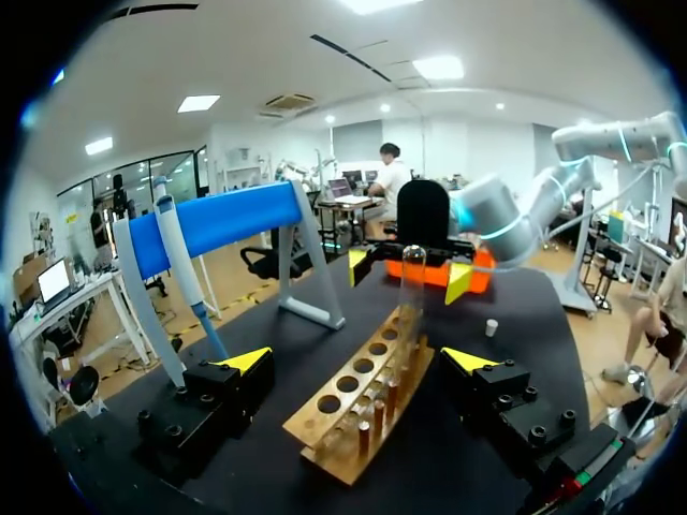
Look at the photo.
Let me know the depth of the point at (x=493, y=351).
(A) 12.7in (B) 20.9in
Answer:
(A)
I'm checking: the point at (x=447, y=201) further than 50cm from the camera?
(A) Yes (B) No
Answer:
(B)
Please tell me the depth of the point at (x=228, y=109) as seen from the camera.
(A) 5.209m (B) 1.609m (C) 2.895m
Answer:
(C)
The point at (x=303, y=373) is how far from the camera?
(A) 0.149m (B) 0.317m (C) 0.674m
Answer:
(B)
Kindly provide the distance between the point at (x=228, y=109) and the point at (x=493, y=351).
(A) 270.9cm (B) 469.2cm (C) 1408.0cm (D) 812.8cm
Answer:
(B)
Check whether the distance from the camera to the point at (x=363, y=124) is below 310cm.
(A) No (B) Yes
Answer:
(A)
